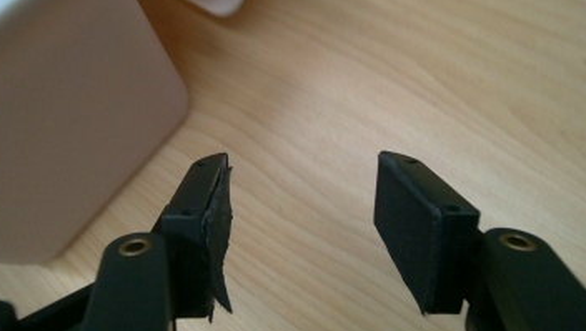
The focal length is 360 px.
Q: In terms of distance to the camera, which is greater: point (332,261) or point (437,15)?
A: I'd go with point (437,15).
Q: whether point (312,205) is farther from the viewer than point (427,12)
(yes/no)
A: No
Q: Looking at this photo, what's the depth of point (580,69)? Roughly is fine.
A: Close to 234 mm.
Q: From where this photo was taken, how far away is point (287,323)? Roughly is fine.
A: Roughly 193 mm.
